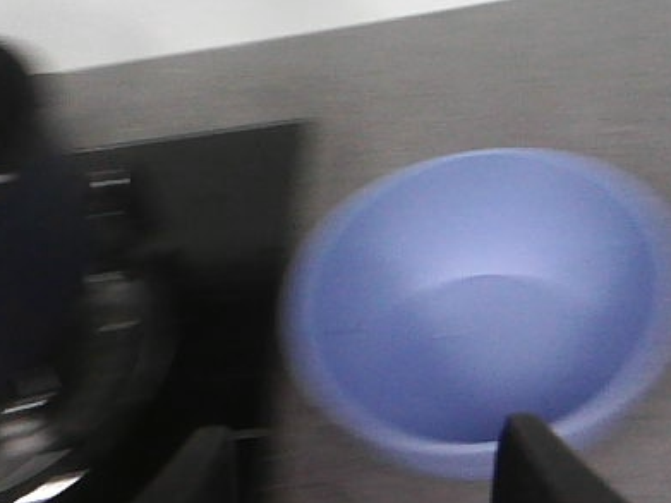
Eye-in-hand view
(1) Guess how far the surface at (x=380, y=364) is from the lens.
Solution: Approximately 0.380m
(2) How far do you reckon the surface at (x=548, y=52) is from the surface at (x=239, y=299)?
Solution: Approximately 0.251m
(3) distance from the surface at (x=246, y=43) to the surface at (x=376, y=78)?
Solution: Approximately 0.114m
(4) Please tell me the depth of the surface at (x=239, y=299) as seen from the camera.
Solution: Approximately 0.440m
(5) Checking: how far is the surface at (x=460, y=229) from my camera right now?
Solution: Approximately 0.395m
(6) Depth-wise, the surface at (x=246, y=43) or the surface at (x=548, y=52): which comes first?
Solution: The surface at (x=548, y=52)
